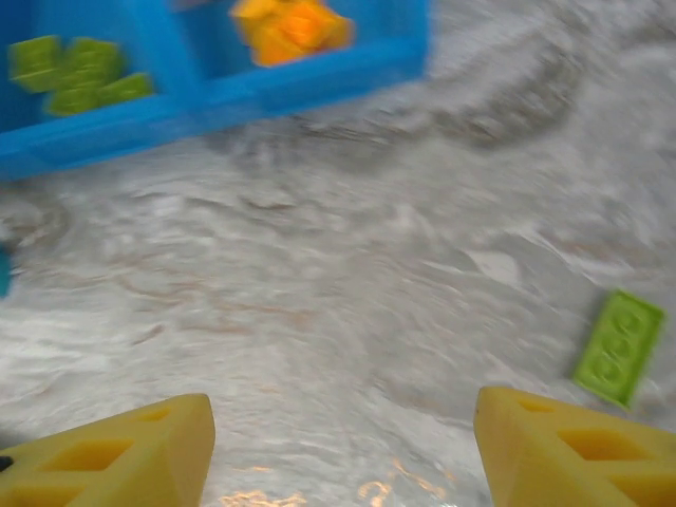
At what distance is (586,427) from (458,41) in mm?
310

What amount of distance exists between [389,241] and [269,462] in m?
0.160

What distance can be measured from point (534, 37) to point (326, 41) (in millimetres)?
158

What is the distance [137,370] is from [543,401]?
26.5cm

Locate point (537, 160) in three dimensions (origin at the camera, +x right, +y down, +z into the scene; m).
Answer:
(0.137, -0.065, 0.284)

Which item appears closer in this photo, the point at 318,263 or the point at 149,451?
the point at 149,451

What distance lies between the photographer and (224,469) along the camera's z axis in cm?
25.5

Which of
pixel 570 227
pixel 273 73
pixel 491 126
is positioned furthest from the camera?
pixel 491 126

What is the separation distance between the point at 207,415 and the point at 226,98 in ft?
0.695

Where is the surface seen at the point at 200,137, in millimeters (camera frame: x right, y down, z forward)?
(-105, -87, 309)

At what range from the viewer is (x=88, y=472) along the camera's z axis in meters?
0.060

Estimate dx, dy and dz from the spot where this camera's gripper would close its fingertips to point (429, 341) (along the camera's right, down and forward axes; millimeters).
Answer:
(56, 20, 169)

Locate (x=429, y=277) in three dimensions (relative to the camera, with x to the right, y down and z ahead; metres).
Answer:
(0.059, 0.015, 0.272)

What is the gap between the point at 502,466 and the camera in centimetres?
8.1

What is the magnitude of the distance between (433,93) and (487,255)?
126 mm

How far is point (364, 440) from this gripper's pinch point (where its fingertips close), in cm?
17.8

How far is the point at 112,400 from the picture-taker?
270 mm

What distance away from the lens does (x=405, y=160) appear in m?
0.292

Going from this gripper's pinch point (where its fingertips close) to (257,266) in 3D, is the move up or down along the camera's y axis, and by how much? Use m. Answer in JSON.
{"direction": "up", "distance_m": 0.027}

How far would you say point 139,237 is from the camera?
29.5cm

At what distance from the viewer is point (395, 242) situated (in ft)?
0.916

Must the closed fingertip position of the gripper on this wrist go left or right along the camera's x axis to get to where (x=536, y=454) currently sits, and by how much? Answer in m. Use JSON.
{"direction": "right", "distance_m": 0.031}

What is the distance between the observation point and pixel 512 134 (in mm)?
290

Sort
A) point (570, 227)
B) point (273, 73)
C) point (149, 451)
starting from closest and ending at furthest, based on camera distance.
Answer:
point (149, 451), point (273, 73), point (570, 227)

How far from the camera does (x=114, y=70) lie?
0.310 metres

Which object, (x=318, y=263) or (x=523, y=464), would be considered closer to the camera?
(x=523, y=464)

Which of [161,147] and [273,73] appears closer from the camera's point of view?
[273,73]
